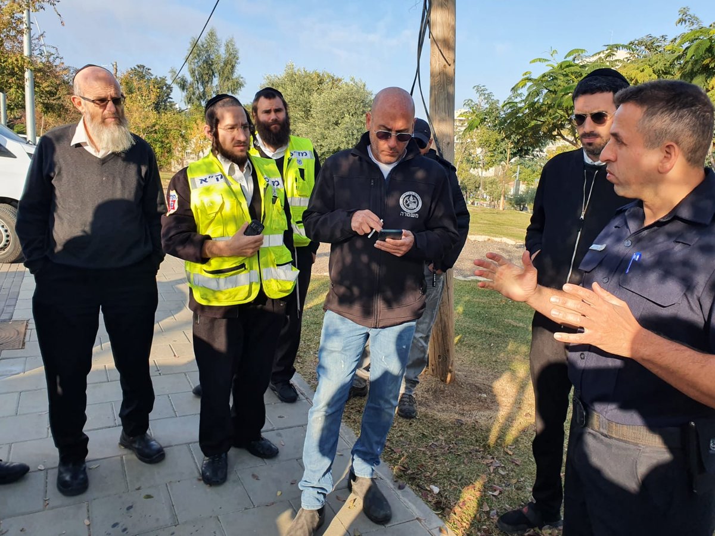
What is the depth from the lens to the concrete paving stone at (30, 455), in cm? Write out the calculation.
Edge pixels: (7, 457), (57, 451)
Real size across the line of sight ≈ 32.8 cm
Size in pixels = √((57 − 7)² + (457 − 451)²) = 50 px
Focal length ≈ 510 px
Depth = focal length × real size / size in pixels = 510 × 32.8 / 50 = 334.6 cm
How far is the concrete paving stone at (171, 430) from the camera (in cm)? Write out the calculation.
Edge pixels: (150, 432), (198, 426)
Real size across the line of sight ≈ 35.0 cm
Size in pixels = √((198 − 150)² + (432 − 426)²) = 48 px
Depth = focal length × real size / size in pixels = 510 × 35.0 / 48 = 371.9 cm
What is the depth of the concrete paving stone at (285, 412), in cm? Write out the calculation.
Edge pixels: (265, 405), (310, 405)
Real size across the line of sight ≈ 36.4 cm
Size in pixels = 310 − 265 = 45 px
Depth = focal length × real size / size in pixels = 510 × 36.4 / 45 = 412.5 cm
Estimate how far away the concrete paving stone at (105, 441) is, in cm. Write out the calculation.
Edge pixels: (87, 448), (122, 449)
Real size across the line of sight ≈ 23.7 cm
Size in pixels = √((122 − 87)² + (449 − 448)²) = 35 px
Depth = focal length × real size / size in pixels = 510 × 23.7 / 35 = 345.3 cm
